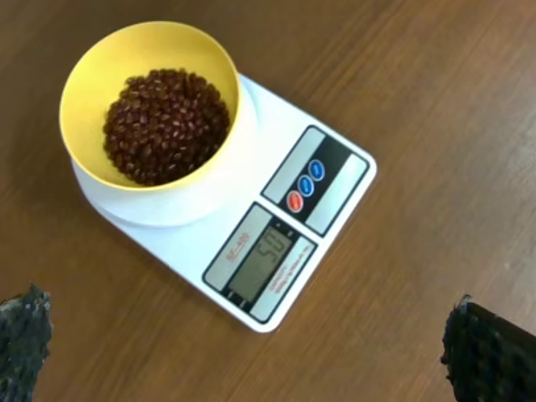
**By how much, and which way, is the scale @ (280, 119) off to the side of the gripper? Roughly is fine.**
0.02 metres right, more or less.

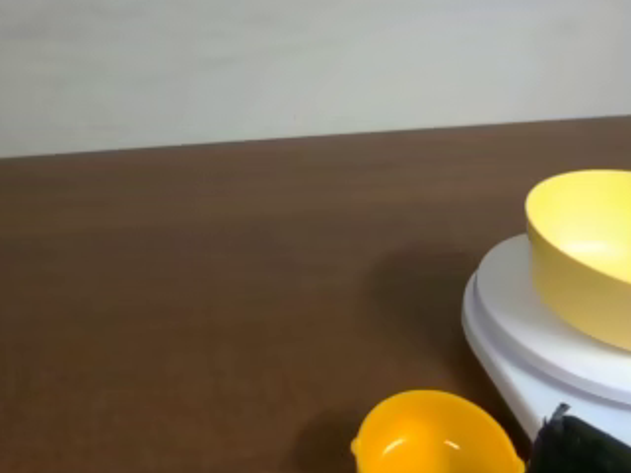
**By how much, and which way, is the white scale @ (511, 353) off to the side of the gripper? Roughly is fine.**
0.13 metres right, more or less.

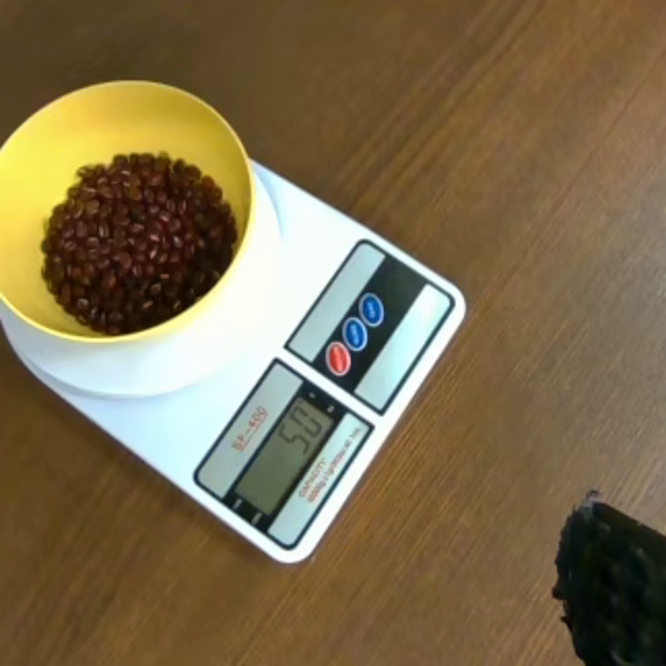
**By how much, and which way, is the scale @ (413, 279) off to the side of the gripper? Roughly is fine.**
0.07 metres right, more or less.

